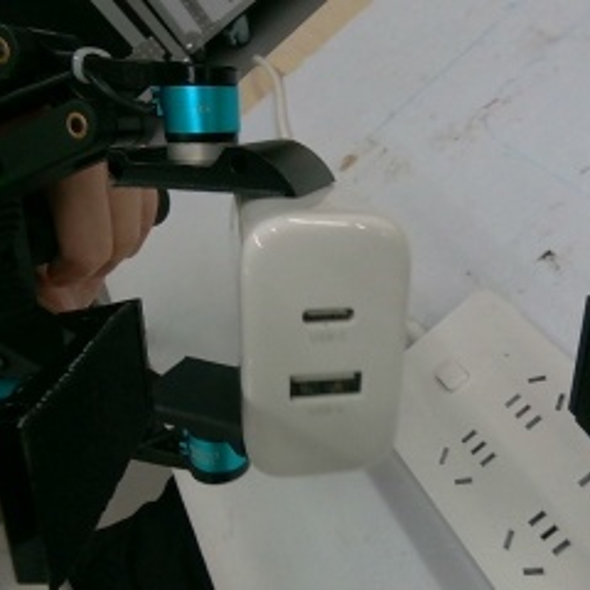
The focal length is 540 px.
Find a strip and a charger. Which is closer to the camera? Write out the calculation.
Strip: pixel (510, 480), depth ≈ 22.2 cm
Charger: pixel (325, 338), depth ≈ 8.6 cm
Compare the depths: 8.6 < 22.2
Closer to the camera: charger
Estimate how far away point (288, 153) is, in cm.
10.2
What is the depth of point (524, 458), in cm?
22.3
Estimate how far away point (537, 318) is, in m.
0.276
